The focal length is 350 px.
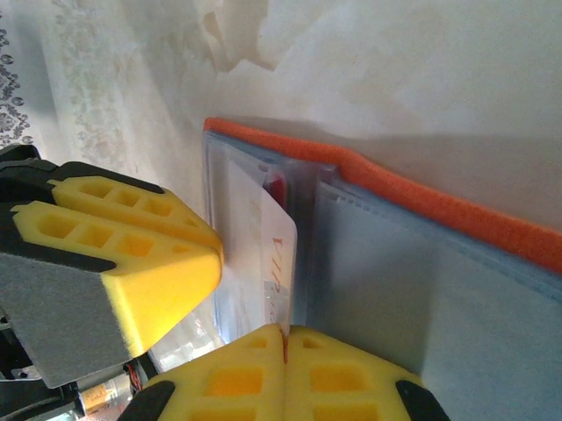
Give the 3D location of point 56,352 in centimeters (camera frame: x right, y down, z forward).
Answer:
(-7.0, 4.3, 10.6)

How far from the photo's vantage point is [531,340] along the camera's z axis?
0.06m

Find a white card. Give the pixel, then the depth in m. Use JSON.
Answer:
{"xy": [279, 250], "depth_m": 0.087}

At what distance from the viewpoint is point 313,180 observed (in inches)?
3.41

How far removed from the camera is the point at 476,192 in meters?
0.07

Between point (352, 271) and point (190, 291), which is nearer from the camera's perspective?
point (352, 271)

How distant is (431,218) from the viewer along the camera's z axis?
0.229 ft

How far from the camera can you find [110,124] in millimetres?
271

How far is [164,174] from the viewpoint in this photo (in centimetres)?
19.8

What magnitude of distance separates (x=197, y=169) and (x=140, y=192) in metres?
0.03

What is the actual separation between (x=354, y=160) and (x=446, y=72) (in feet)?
0.09

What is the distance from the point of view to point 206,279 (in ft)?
0.40

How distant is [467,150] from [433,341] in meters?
0.04

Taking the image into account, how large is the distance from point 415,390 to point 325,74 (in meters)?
0.07

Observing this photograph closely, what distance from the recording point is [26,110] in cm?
53.8

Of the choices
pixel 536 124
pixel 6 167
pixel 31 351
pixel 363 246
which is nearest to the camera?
pixel 536 124

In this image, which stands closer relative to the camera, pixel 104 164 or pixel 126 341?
pixel 126 341

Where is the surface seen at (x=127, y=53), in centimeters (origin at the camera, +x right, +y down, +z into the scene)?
(-9.0, -9.5, 20.2)
